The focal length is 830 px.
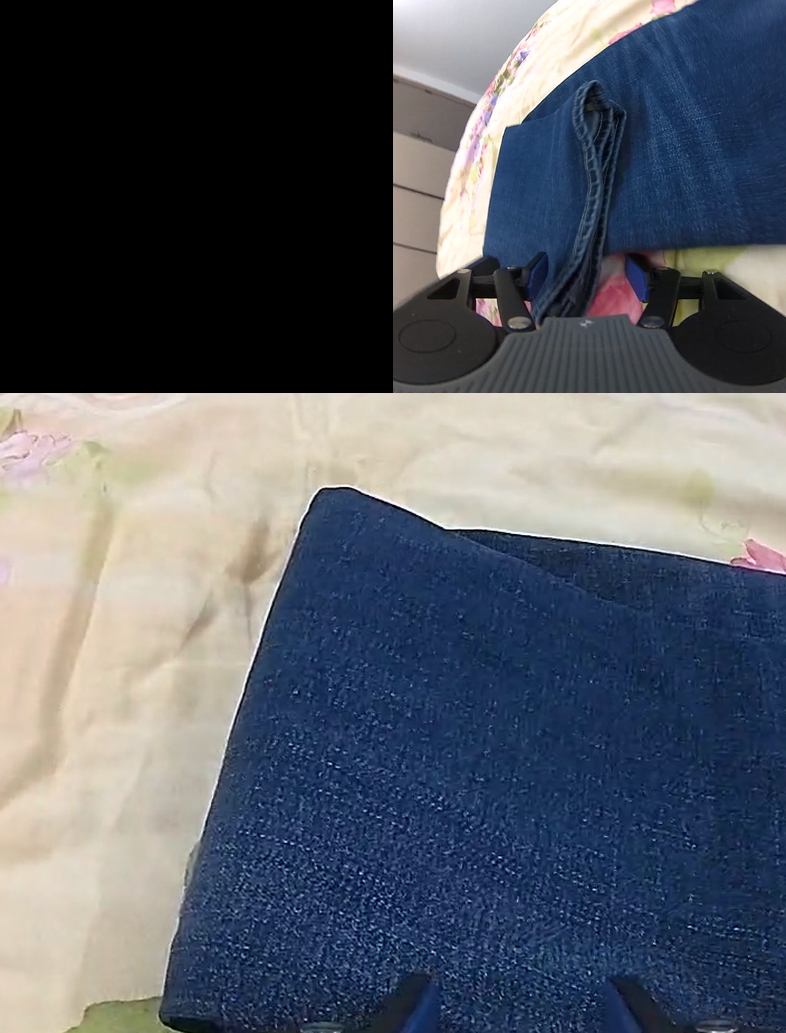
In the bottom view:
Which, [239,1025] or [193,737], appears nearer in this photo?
[239,1025]

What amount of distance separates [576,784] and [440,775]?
0.04 metres

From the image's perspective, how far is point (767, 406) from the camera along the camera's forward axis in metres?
0.48

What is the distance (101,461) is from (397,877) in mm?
223

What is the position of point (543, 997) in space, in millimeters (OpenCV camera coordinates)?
(33, 63, 175)

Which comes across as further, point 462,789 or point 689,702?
point 689,702

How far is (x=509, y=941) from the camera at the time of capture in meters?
0.19

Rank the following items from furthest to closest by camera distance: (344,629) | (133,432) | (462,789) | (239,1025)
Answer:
(133,432) > (344,629) > (462,789) > (239,1025)

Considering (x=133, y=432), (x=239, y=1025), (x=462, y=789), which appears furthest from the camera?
(x=133, y=432)

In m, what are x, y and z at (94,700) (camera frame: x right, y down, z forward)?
(-0.090, -0.005, 0.241)

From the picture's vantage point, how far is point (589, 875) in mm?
206

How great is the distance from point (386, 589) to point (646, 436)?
0.733ft

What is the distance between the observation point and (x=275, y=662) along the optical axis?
23.5 cm

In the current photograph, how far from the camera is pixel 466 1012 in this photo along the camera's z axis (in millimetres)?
169

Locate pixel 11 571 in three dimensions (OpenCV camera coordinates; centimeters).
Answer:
(-13.4, -5.1, 26.6)

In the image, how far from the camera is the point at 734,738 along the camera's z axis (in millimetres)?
243

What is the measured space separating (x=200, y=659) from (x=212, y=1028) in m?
0.13

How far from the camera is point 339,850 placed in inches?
7.78

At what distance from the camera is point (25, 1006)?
0.17 m

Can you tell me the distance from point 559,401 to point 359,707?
27.2cm

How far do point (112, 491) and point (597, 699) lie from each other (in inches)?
7.84

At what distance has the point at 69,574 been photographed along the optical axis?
0.27 meters
